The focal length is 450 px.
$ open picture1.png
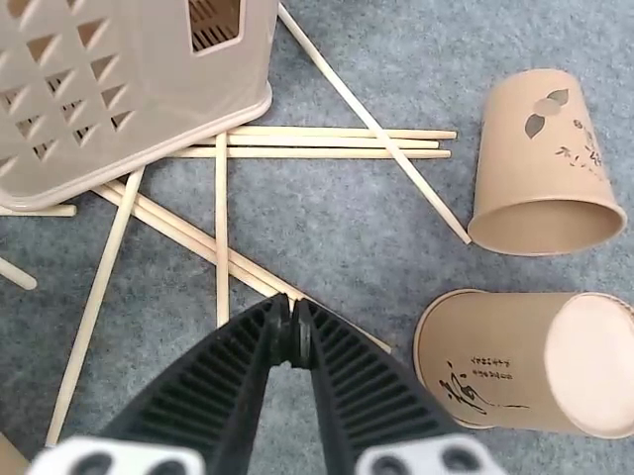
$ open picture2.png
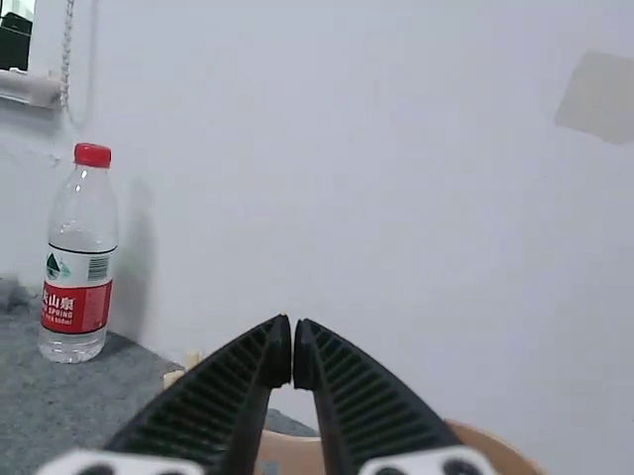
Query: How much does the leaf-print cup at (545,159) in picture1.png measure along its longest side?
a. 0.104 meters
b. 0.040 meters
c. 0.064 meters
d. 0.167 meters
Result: a. 0.104 meters
